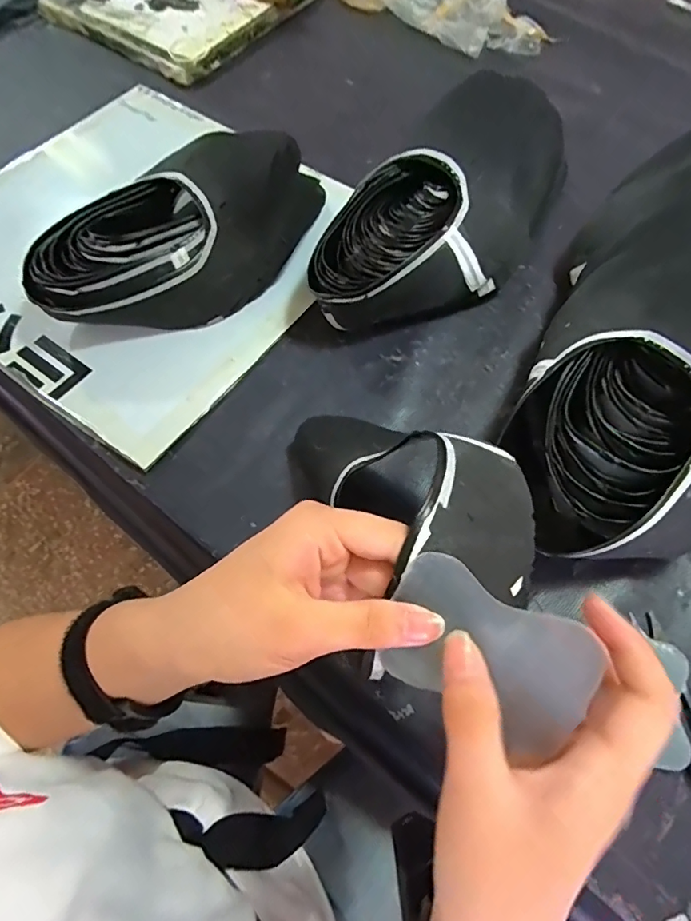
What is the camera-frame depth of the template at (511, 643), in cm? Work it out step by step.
Edges: (394, 591), (595, 696)
True size parallel to the image plane ≈ 8.7 cm
Size in the image = √((595 - 394)² + (696 - 591)²) = 227 px
Focal length ≈ 490 px
Distance = focal length × true size / size in the image = 490 × 8.7 / 227 = 18.8 cm
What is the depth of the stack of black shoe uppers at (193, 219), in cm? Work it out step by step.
Edges: (30, 301), (296, 142)
True size parallel to the image plane ≈ 28.5 cm
Size in the image = √((296 - 30)² + (301 - 142)²) = 310 px
Distance = focal length × true size / size in the image = 490 × 28.5 / 310 = 45.0 cm
